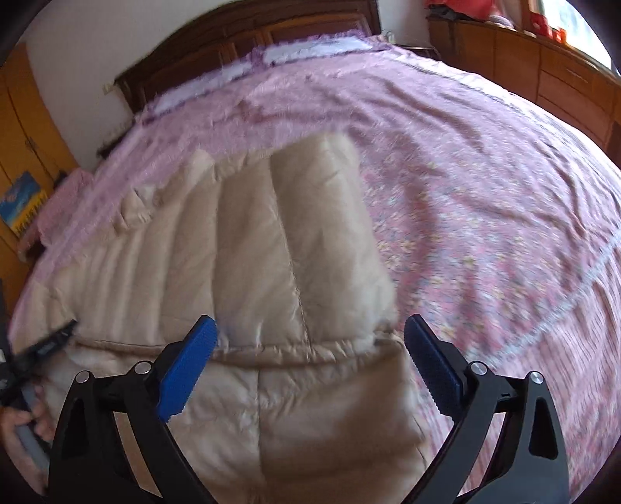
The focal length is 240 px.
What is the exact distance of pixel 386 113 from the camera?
0.325 m

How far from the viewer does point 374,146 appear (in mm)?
256

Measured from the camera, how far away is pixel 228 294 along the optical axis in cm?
13.0

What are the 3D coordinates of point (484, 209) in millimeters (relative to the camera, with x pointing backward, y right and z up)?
(-170, 157, 40)

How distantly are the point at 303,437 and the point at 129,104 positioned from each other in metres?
2.293

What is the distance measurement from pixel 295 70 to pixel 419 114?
759 millimetres

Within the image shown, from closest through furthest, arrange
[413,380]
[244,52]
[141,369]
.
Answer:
1. [141,369]
2. [413,380]
3. [244,52]

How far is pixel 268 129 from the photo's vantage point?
0.376 meters

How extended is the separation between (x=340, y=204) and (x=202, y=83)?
1530 millimetres

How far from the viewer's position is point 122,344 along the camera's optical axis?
13.3 cm

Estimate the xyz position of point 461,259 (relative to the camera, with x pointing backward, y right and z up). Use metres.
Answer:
(-0.147, 0.109, -0.004)

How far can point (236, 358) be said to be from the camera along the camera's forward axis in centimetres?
11.7

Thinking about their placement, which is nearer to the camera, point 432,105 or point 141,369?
point 141,369

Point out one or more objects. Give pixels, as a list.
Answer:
- dark wooden headboard (248, 42)

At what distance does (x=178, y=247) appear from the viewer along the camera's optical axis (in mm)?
164

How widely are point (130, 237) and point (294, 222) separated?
184 millimetres

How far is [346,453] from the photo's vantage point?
0.266 ft

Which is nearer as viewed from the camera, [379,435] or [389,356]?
[379,435]
